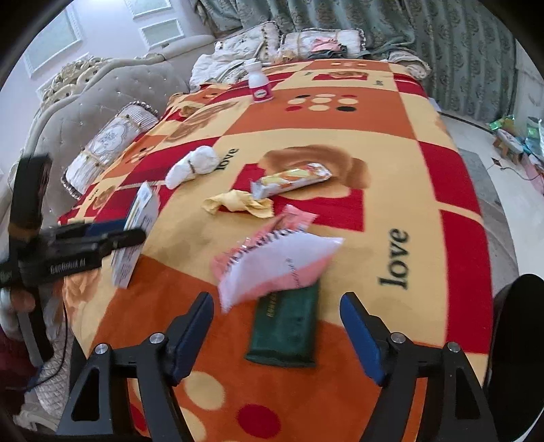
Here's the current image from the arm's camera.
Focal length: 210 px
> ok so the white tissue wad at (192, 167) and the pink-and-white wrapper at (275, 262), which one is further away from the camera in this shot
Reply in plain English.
I think the white tissue wad.
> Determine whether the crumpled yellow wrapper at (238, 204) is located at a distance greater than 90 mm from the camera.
Yes
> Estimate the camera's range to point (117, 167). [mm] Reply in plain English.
I'd say 631 mm.
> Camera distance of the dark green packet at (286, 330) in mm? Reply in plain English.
135 mm, roughly.
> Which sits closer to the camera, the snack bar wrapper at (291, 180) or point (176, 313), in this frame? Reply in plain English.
Point (176, 313) is in front.
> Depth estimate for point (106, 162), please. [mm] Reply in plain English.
Depth: 718 mm.
